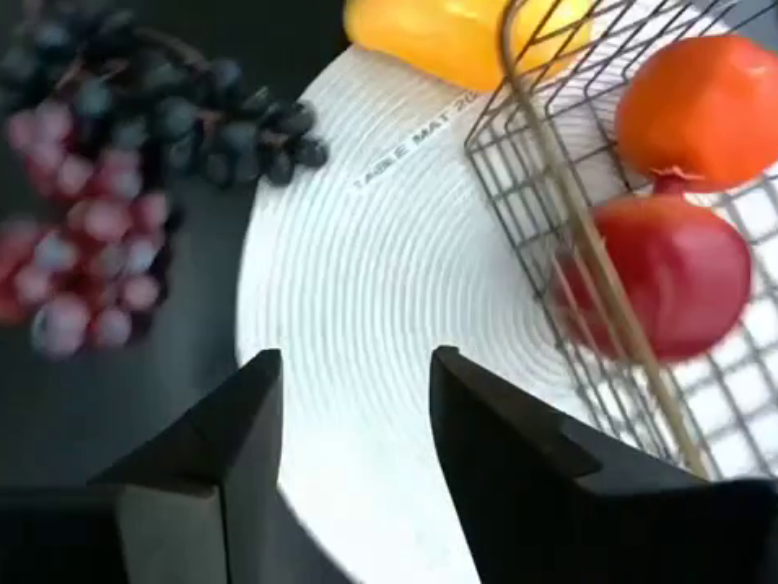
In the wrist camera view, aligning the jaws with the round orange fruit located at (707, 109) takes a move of 161 millimetres right and 47 millimetres up.
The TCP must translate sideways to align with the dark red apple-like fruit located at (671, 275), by 134 millimetres right.
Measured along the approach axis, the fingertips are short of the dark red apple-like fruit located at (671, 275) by 108 millimetres.
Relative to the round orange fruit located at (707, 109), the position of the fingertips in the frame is lower.
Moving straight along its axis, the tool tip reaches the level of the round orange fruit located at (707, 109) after 149 millimetres.
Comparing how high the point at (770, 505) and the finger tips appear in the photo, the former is lower.
